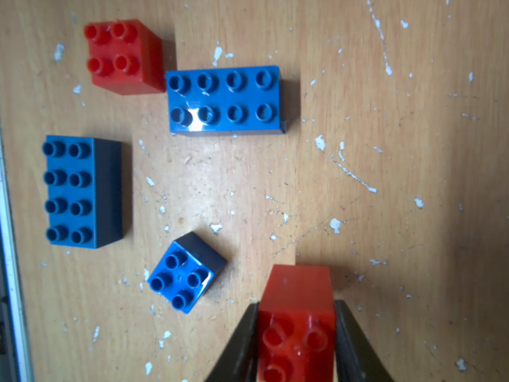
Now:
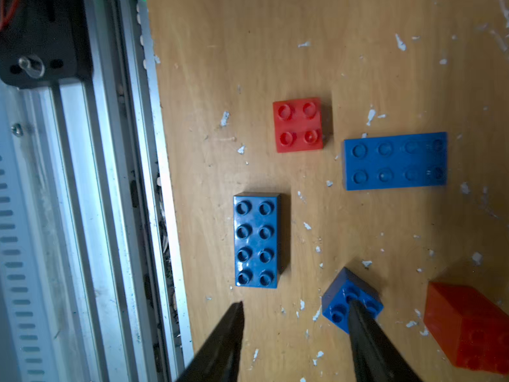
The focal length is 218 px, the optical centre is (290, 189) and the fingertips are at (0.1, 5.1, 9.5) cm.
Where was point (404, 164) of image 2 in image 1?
[228, 102]
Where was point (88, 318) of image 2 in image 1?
out of view
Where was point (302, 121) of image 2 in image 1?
[115, 46]
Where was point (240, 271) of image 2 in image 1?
[50, 225]
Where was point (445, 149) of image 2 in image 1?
[280, 89]
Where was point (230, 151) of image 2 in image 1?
[65, 91]
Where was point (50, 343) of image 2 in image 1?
out of view
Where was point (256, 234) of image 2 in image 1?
[68, 182]
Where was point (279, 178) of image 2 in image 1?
[119, 124]
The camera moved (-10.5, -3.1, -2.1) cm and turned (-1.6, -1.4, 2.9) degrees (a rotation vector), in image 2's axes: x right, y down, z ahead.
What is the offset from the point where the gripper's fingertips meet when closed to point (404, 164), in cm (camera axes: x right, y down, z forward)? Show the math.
In image 1: (228, 102)
Lens distortion: small
Without the rotation = (228, 102) rotated by (1.6, 1.4, -2.9) degrees = (229, 99)
Parallax in x = 229 - 404 = -175 px
Pixels from centre = 229 - 290 = -61 px
Depth = (focal length · move right - pixels from centre · move ahead) / parallax = (218 · (-10.5) - (-61) · (-2.1)) / (-175) = (-2289 - 128.1) / (-175) = -2417.1 / (-175) = 13.8 cm
Right of the camera = (x - centre x) · depth / focal length = (404 - 290) · 13.8 / 218 = 7.2 cm
Down from the camera = (y - centre y) · depth / focal length = (164 - 189) · 13.8 / 218 = -1.6 cm
From the fingertips = (right, down, depth) - fingertips = (7.2, -1.6, 13.8) - (0.1, 5.1, 9.5) = (7.1, -6.7, 4.3) cm
Between the fingers? no
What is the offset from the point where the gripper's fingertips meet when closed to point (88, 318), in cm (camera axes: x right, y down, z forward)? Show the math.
In image 1: out of view, so can't triangulate
Depth by eye ≈ 19.9 cm
Right of the camera ≈ -18.4 cm
Down from the camera ≈ 11.0 cm
From the fingertips = (right, down, depth) - fingertips = (-18.4, 11.0, 19.9) - (0.1, 5.1, 9.5) = (-18.5, 5.9, 10.4) cm
Between the fingers? no
